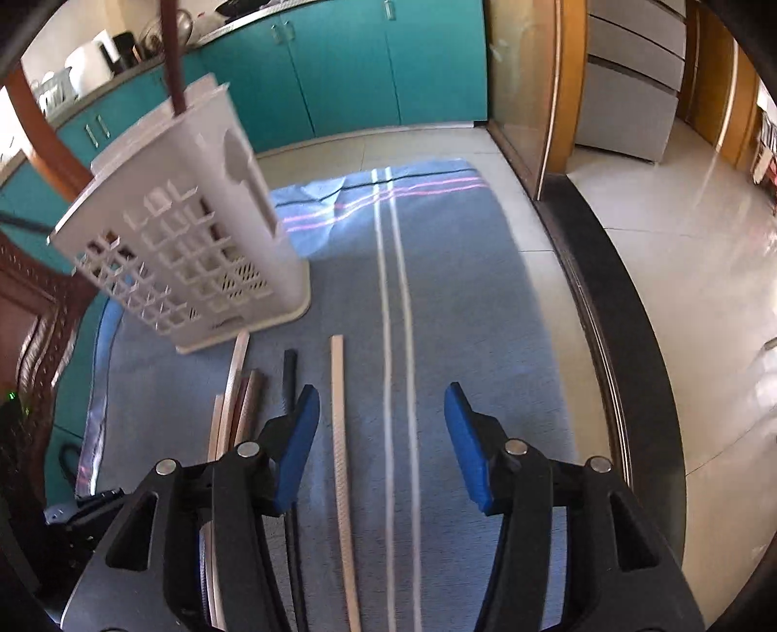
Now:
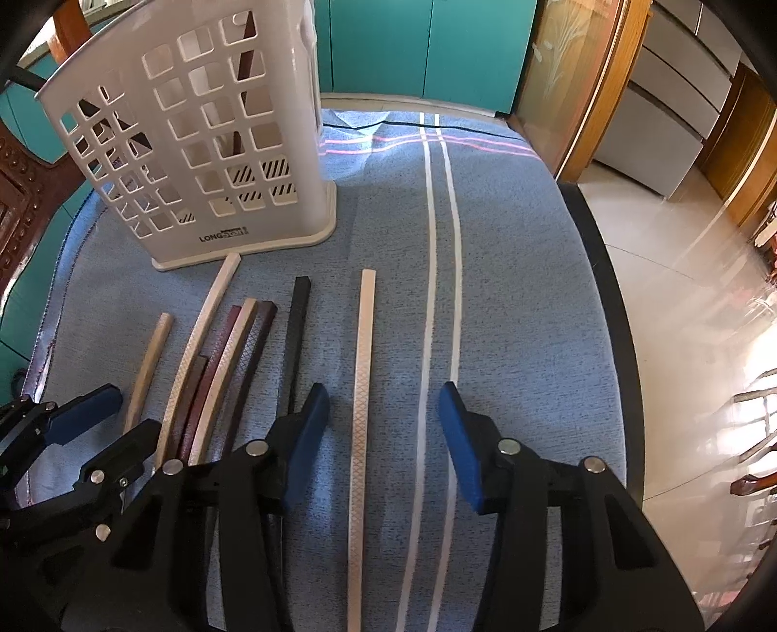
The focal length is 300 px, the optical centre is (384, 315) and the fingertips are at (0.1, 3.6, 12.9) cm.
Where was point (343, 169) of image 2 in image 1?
[313, 244]
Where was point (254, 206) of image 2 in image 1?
[242, 300]
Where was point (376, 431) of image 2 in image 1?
[354, 460]
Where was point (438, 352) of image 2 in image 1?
[397, 392]
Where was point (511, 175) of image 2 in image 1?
[454, 215]
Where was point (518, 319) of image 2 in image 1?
[463, 353]
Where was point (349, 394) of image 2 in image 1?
[330, 435]
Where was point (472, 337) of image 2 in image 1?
[424, 375]
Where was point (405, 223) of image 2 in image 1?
[363, 287]
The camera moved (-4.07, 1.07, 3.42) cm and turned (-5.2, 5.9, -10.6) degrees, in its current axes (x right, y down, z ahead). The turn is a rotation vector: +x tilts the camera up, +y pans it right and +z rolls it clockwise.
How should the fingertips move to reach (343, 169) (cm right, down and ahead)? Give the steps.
In image 1: (313, 244)
Lens distortion: small
With the camera's turn undone = (313, 244) rotated by (5.2, -5.9, 10.6) degrees = (295, 197)
Shift in x = 295 − 343 = -48 px
Pixels from centre = 295 − 384 = -89 px
Depth = (focal length × move right − pixels from centre × move ahead) / shift = (300 × (-4.07) − (-89) × 3.42) / (-48) = (-1221 − (-304.38)) / (-48) = -916.62 / (-48) = 19.1 cm
Right of the camera ≈ -2.9 cm
Down from the camera ≈ -10.2 cm
Offset = (right, down, depth) − fingertips = (-2.9, -10.2, 19.1) − (0.1, 3.6, 12.9) = (-3.0, -13.8, 6.2) cm
If I closed now, would that point be between the fingertips? no
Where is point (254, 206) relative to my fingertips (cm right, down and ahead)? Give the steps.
In image 1: (242, 300)
Lens distortion: large, but it has little effect on this depth
With the camera's turn undone = (242, 300) rotated by (5.2, -5.9, 10.6) degrees = (208, 240)
Shift in x = 208 − 254 = -46 px
Pixels from centre = 208 − 384 = -176 px
Depth = (focal length × move right − pixels from centre × move ahead) / shift = (300 × (-4.07) − (-176) × 3.42) / (-46) = (-1221 − (-601.92)) / (-46) = -619.08 / (-46) = 13.5 cm
Right of the camera ≈ -6.5 cm
Down from the camera ≈ -5.5 cm
Offset = (right, down, depth) − fingertips = (-6.5, -5.5, 13.5) − (0.1, 3.6, 12.9) = (-6.6, -9.1, 0.6) cm
If I closed now, would that point be between the fingertips? no
